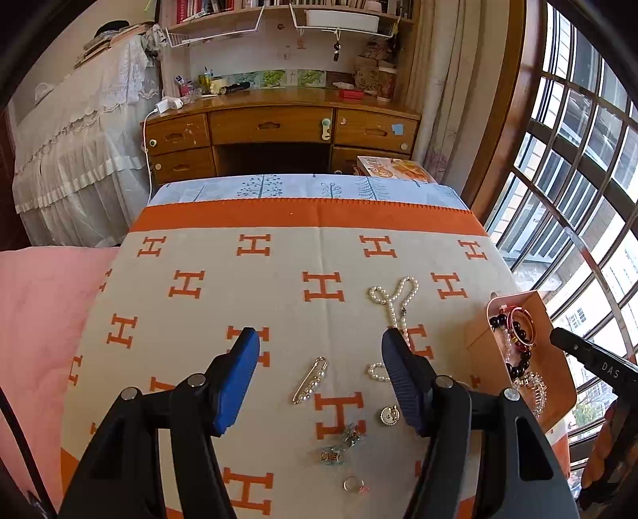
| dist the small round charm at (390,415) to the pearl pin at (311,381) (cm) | 8.3 |
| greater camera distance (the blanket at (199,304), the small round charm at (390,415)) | blanket |
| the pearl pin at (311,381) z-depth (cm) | 21.5 |
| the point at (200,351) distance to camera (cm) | 22.9 |
